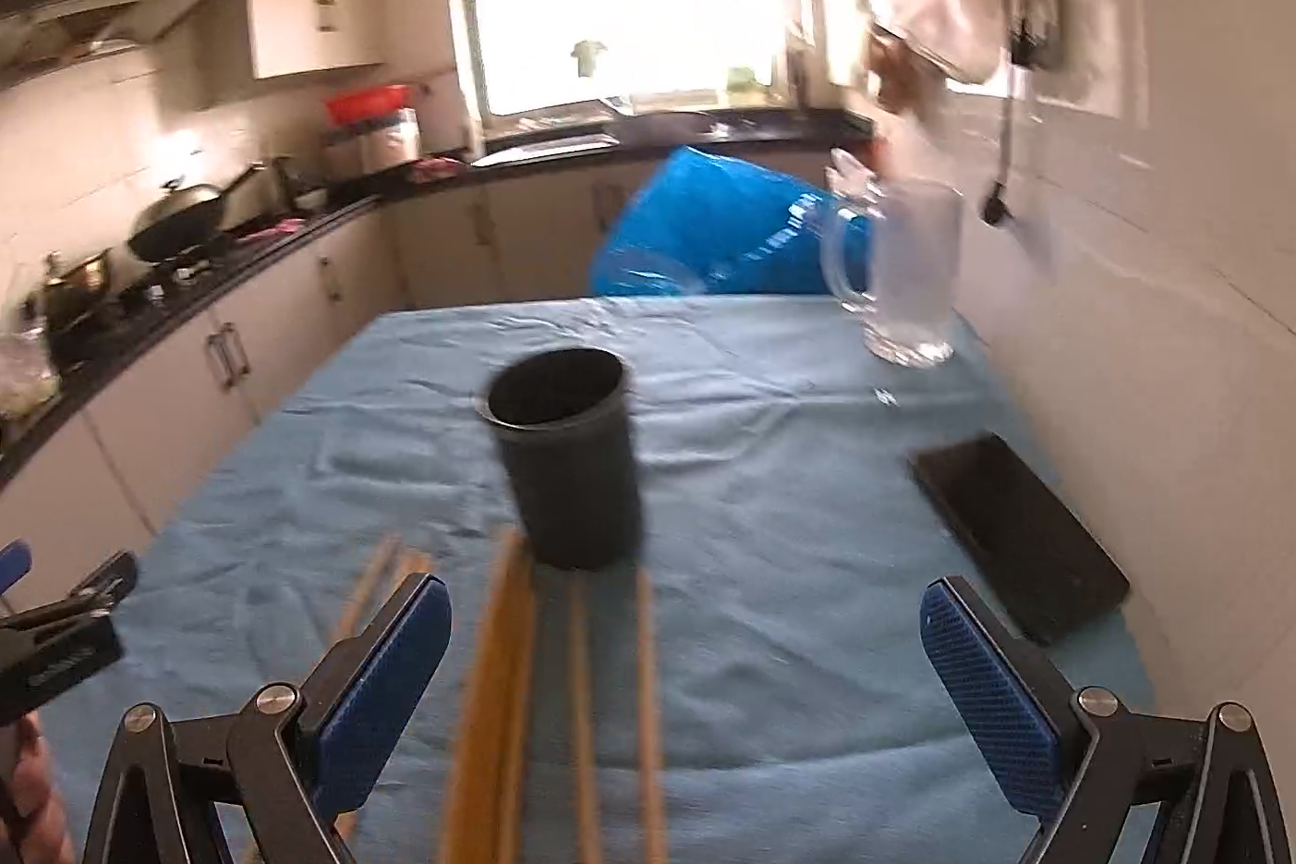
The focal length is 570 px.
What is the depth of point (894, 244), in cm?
43.3
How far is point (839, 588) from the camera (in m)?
0.283
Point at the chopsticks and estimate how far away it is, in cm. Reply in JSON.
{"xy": [512, 717], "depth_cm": 22.6}
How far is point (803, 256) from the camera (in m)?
0.653
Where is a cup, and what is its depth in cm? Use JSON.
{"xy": [572, 458], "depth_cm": 26.4}
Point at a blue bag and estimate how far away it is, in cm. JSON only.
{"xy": [715, 227], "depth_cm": 83.6}
